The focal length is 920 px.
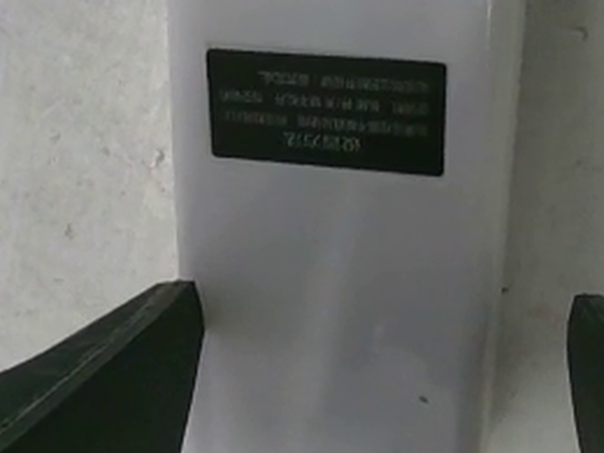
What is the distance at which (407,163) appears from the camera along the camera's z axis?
0.136 m

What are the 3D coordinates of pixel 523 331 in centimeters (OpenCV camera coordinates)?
(4.1, 1.9, 16.5)

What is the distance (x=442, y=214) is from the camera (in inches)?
5.42

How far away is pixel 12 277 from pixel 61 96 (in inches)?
1.47

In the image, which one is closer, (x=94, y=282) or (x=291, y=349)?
(x=291, y=349)

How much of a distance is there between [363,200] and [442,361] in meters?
0.029

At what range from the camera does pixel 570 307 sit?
0.161 meters

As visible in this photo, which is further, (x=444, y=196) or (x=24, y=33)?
(x=24, y=33)

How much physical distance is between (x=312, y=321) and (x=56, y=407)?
5.9 cm

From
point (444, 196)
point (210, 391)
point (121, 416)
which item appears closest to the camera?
point (121, 416)

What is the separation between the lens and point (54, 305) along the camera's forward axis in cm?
18.0

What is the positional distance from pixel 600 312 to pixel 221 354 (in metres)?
0.063

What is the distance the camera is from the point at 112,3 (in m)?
0.157

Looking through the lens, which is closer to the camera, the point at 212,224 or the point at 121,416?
the point at 121,416

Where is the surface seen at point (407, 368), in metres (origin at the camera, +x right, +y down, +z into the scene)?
(0.017, 0.023, 0.148)

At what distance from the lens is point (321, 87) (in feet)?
0.445

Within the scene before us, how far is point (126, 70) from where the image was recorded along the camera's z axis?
16.1 centimetres

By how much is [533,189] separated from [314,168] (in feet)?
0.134

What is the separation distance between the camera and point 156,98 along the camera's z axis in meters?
0.161

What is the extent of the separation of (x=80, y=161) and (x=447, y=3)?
0.245 feet

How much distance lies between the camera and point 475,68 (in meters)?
0.130

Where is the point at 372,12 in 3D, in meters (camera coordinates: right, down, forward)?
(0.010, -0.031, 0.130)

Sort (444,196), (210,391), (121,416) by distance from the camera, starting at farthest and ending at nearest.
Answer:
(210,391) > (444,196) > (121,416)
